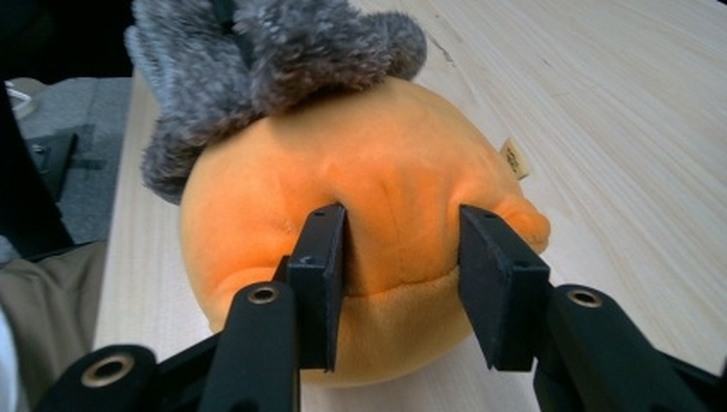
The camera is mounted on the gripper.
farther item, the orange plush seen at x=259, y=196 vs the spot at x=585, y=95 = spot at x=585, y=95
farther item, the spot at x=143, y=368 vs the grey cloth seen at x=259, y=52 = grey cloth seen at x=259, y=52
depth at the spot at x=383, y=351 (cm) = 9
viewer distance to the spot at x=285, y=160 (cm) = 9
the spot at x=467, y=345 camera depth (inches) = 7
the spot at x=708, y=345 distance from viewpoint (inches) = 7
